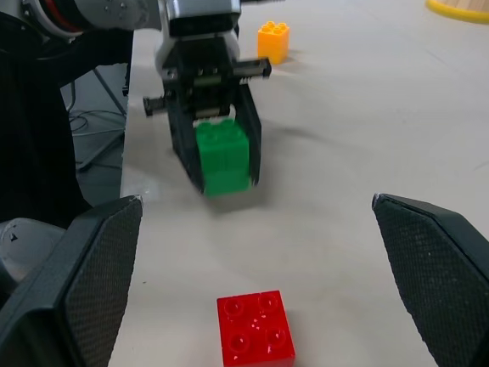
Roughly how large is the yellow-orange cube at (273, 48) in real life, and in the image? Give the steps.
Actual span ≈ 4.9 cm
Edge pixels: (273, 22), (273, 64)
Span in the image = 64 - 22 = 42 px
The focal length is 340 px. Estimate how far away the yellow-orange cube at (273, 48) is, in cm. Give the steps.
Distance = focal length * actual span / span in the image = 340 * 4.9 / 42 = 39.7 cm
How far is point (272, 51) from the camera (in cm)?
40.1
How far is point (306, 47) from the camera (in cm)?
44.3
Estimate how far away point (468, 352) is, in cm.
6.3
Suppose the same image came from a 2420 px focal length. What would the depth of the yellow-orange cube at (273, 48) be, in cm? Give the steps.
Distance = focal length * actual span / span in the image = 2420 * 4.9 / 42 = 282.3 cm
